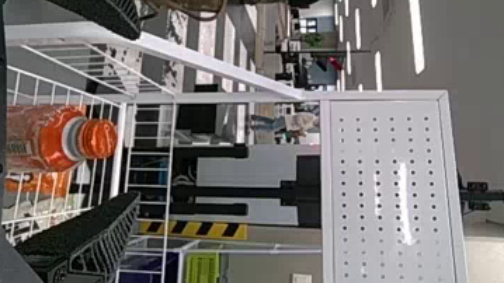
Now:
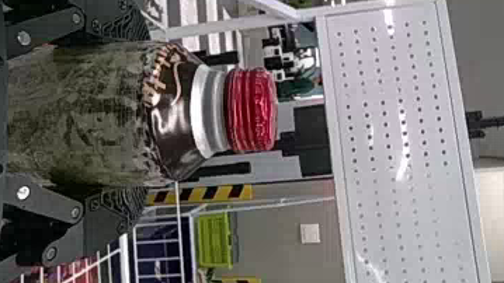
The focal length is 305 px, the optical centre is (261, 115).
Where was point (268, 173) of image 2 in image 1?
[266, 218]
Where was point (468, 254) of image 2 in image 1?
out of view
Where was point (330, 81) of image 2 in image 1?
[328, 166]
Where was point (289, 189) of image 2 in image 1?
[285, 235]
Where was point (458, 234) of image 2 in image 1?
out of view
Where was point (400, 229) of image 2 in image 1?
out of view
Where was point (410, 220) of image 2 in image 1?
out of view
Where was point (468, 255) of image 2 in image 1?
out of view
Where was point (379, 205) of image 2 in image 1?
out of view
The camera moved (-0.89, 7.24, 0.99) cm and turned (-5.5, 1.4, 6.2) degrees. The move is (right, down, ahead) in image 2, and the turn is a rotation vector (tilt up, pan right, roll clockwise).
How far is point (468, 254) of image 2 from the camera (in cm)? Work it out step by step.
In image 1: out of view, so can't triangulate
Depth ≈ 41.4 cm
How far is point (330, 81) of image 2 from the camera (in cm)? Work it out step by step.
In image 1: (328, 166)
Lens distortion: small
With the camera's turn undone = (328, 166) rotated by (5.5, -1.4, -6.2) degrees = (323, 129)
Disparity in y = 129 - 81 = 48 px
Pixels from centre = 129 - 115 = 14 px
Depth = (focal length · move down - pixels from centre · move ahead) / disparity = (305 · 7.24 - 14 · 0.99) / 48 = (2208.2 - 13.86) / 48 = 2194.34 / 48 = 45.7 cm
